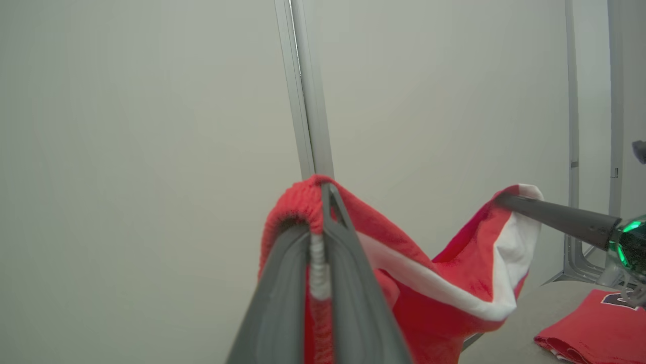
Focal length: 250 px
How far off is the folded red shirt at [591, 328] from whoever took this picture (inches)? I'd estimate 15.0 in.
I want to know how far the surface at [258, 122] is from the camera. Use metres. 0.436 m.
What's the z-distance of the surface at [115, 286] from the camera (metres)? Approximately 0.362 m.
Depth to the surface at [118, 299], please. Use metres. Depth: 0.364 m.
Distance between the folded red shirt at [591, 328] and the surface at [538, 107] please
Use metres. It's about 0.652 m.
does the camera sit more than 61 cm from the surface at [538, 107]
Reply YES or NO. YES
